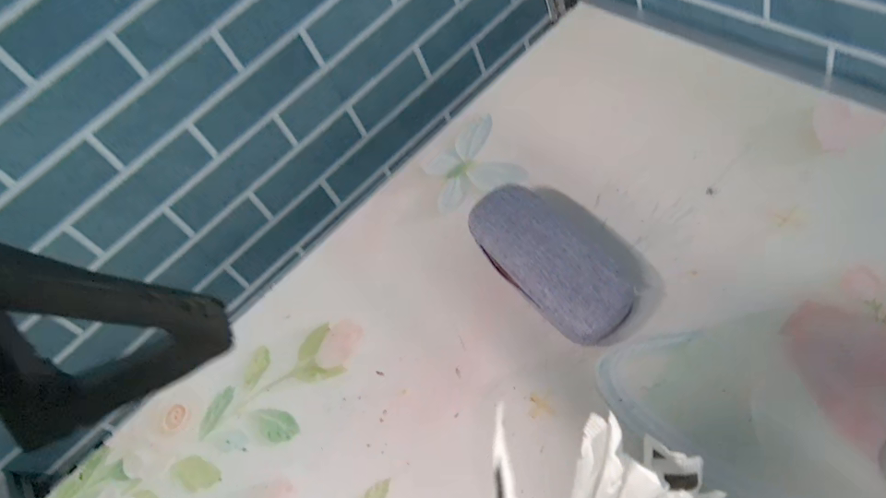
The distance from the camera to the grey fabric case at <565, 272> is 44.2 centimetres.
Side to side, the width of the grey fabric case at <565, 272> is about 6.1 centimetres.
